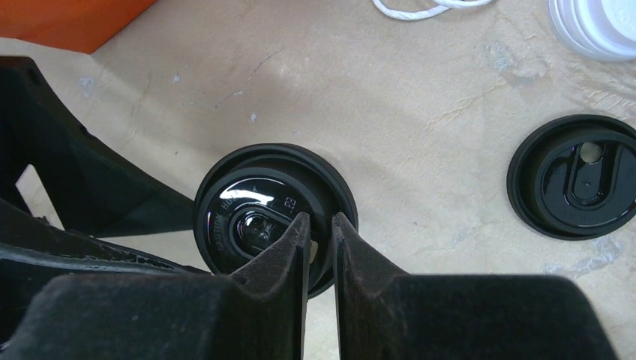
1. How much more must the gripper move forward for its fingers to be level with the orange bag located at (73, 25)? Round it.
Approximately 14 cm
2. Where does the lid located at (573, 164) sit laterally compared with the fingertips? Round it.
Right by 17 cm
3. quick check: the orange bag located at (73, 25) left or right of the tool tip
Left
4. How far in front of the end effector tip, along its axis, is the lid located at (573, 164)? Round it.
Approximately 6 cm
